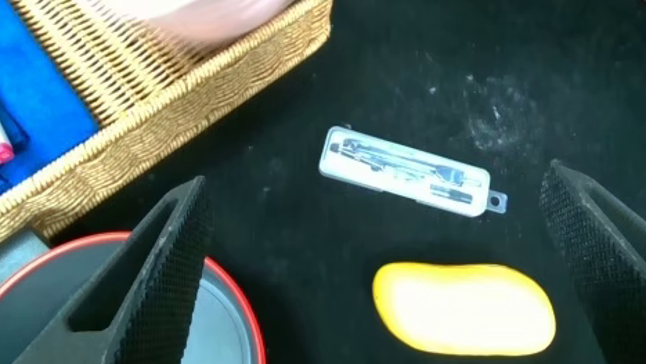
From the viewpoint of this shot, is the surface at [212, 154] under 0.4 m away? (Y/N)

Y

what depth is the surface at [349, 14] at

About 0.37 m

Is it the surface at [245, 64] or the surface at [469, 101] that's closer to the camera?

The surface at [245, 64]

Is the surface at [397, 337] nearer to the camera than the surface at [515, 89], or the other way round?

The surface at [397, 337]

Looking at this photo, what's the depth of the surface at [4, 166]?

About 0.27 m

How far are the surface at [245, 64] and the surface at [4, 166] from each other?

About 0.15 m

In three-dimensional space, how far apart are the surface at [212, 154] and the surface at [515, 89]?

About 0.25 m

